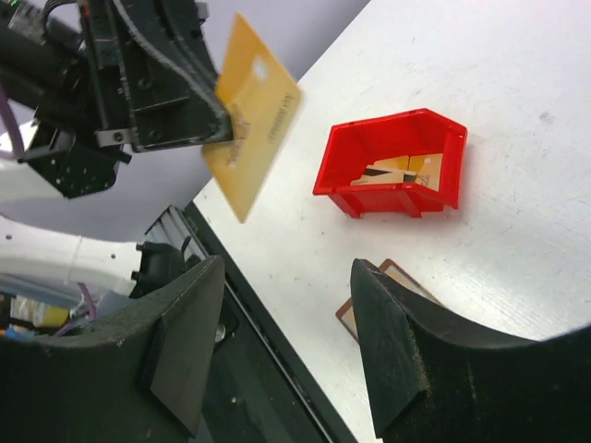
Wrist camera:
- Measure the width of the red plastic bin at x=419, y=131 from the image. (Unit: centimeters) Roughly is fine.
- About 13 cm.
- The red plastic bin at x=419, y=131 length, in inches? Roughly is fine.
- About 7 in.
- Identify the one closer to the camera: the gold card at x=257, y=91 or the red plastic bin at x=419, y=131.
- The gold card.
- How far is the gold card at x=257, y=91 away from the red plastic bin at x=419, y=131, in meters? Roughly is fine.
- About 0.39 m.
